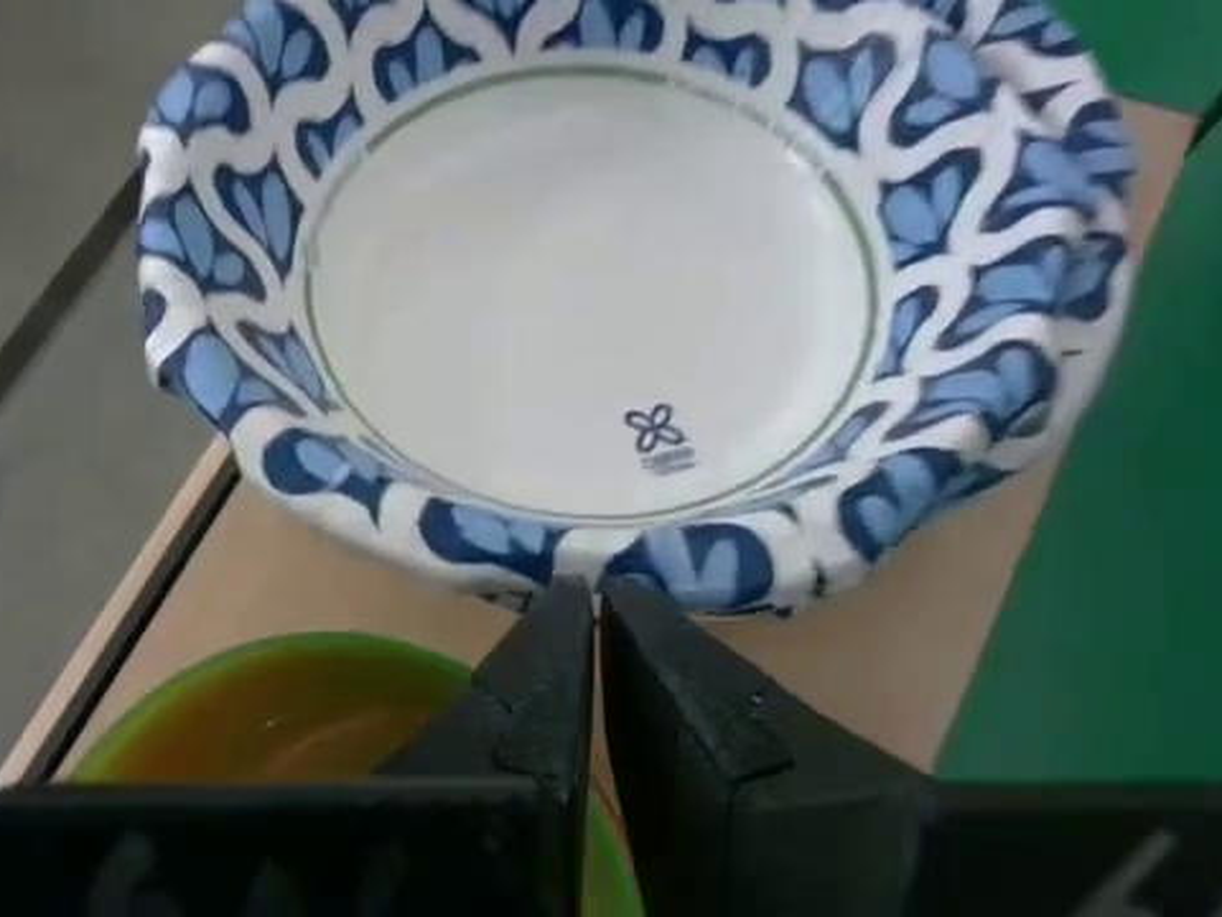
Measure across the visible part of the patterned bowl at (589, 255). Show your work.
True size: about 18.1 cm
Opposite edges: (143, 305), (1121, 305)
Size in the image = 1121 - 143 = 978 px
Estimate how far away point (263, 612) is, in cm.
25.1
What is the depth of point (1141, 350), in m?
0.25
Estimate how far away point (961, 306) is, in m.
0.16
